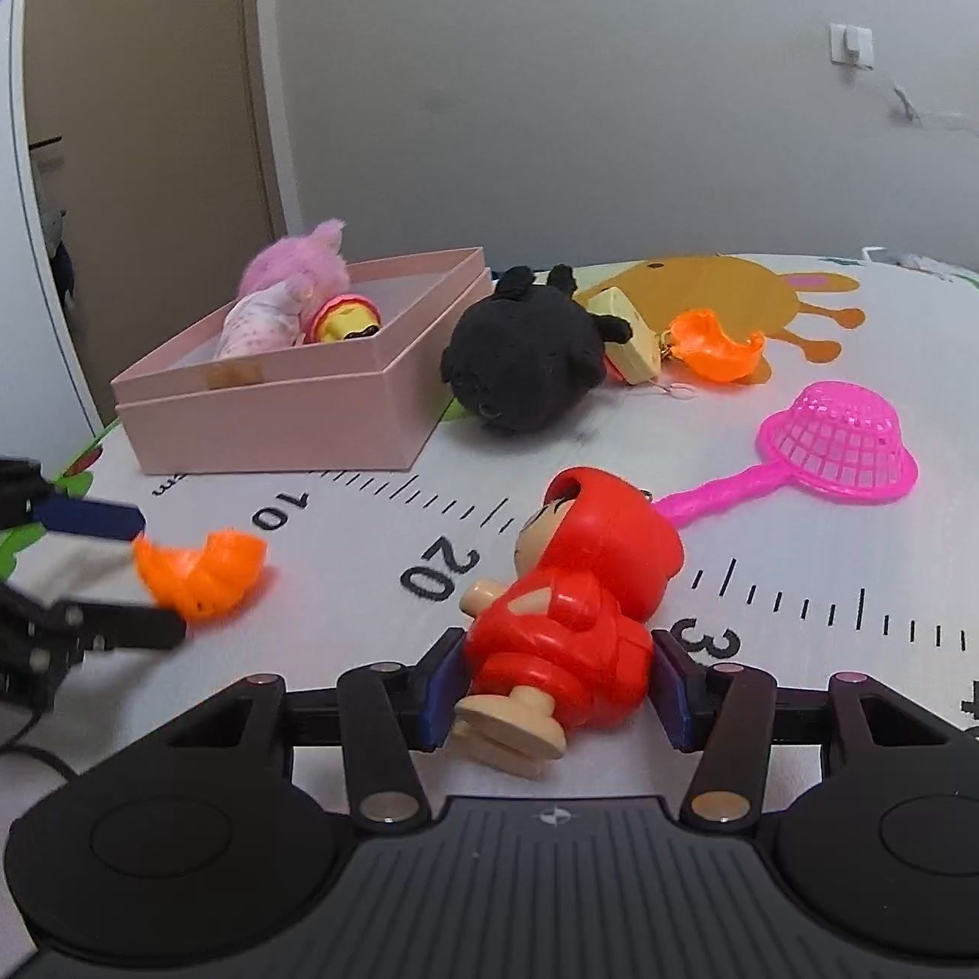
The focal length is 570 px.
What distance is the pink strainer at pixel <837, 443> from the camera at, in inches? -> 8.8
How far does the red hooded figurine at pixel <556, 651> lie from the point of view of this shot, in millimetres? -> 107
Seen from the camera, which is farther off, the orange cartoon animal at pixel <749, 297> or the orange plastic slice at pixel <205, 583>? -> orange cartoon animal
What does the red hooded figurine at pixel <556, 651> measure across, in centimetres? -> 3.6
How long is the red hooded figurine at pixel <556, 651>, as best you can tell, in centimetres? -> 7.0
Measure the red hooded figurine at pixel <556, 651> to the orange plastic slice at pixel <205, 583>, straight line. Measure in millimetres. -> 143
